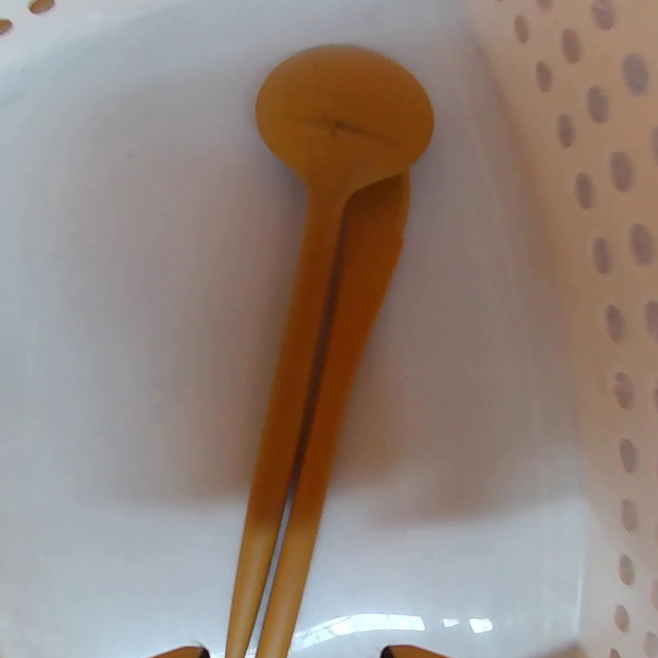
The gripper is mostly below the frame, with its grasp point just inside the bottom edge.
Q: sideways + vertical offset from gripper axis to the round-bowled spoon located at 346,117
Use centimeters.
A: right 1.2 centimetres, then up 9.6 centimetres
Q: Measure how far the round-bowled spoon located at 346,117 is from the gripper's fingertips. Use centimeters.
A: 11.5 centimetres
